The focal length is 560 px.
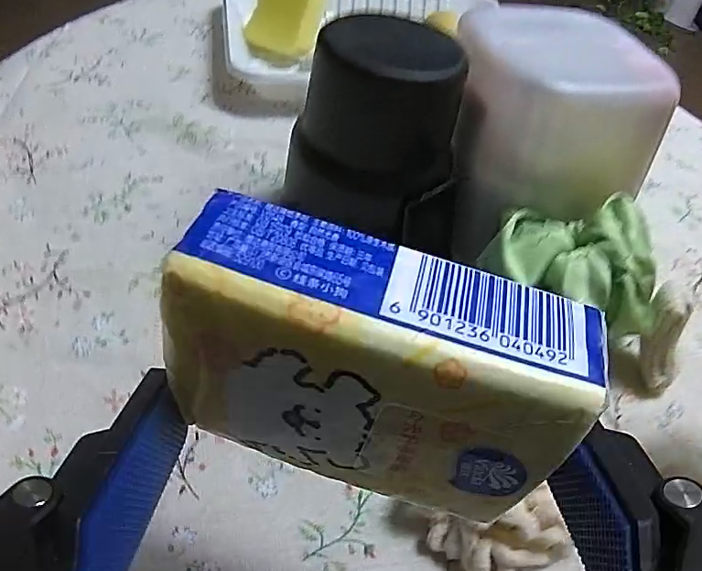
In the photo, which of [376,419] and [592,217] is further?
[592,217]

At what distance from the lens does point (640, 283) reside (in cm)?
22.3

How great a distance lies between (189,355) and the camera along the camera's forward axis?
9.3 cm

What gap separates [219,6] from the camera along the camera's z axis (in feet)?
1.558

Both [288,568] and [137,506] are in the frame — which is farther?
[288,568]

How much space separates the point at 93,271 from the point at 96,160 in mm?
89

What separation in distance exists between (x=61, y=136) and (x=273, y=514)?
0.267m

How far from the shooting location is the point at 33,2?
140.7 centimetres

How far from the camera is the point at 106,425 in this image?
0.705 ft

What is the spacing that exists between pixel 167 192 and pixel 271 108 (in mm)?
107

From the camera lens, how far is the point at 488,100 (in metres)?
0.242

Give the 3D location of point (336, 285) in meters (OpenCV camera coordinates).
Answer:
(-0.002, 0.000, 0.085)

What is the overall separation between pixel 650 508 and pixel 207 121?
0.342m

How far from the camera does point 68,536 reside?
0.218 feet

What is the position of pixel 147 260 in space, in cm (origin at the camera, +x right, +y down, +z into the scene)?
(-10.2, -1.1, 27.2)

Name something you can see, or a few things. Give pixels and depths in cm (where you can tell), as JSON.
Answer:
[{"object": "cream knitted cloth", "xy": [497, 546], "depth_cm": 18.4}, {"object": "translucent plastic container", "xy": [568, 103], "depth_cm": 22.1}, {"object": "white tray", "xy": [266, 71]}, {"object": "yellow tissue pack", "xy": [386, 378], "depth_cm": 8.4}]

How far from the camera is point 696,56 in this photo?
6.378 ft

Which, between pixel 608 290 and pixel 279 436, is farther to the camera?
pixel 608 290
